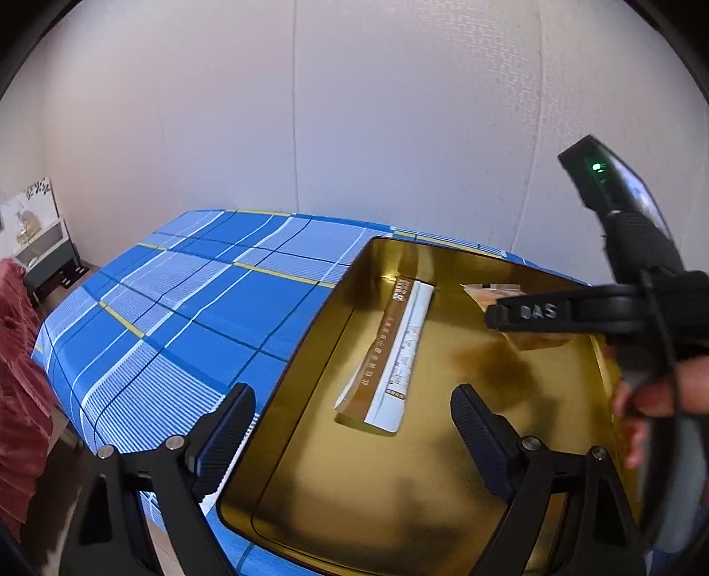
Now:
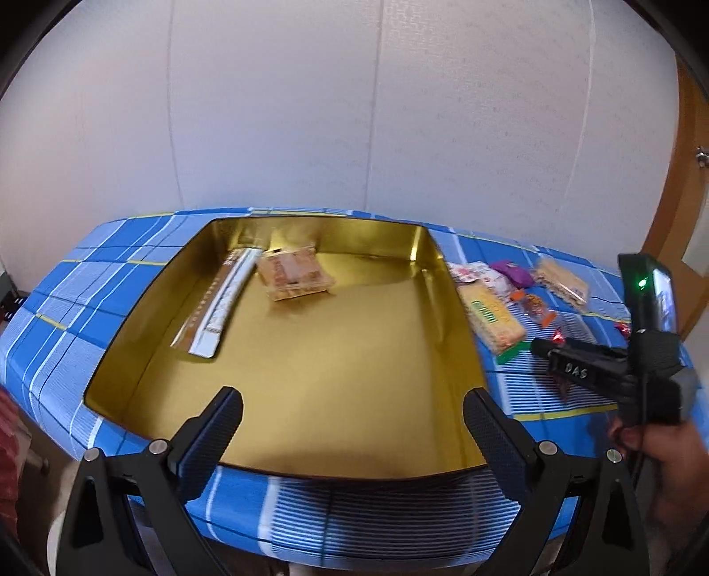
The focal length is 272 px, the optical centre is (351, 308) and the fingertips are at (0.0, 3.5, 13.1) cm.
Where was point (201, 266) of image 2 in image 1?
[355, 296]
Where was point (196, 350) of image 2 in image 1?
[376, 420]
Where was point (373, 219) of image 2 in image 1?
[564, 279]
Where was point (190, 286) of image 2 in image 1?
[344, 322]
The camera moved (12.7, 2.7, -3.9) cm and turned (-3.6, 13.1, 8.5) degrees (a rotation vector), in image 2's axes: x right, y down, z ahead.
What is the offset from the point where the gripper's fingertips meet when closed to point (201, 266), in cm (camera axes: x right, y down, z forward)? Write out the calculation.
In image 1: (355, 296)
Lens distortion: too large to triangulate
Depth ≈ 29.7 cm
Right of the camera ≈ -18.6 cm
Down from the camera ≈ -5.1 cm
Offset = (right, down, depth) - fingertips = (-18.6, -5.1, 29.7) - (0.0, 3.5, 13.1) = (-18.6, -8.6, 16.6) cm
Would closing now pinch that exact spot? no
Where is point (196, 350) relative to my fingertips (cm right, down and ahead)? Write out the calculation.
In image 1: (376, 420)
Lens distortion: too large to triangulate
Depth ≈ 21.1 cm
Right of the camera ≈ -13.7 cm
Down from the camera ≈ 3.7 cm
Offset = (right, down, depth) - fingertips = (-13.7, 3.7, 21.1) - (0.0, 3.5, 13.1) = (-13.7, 0.2, 8.0) cm
Would closing now pinch that exact spot? no
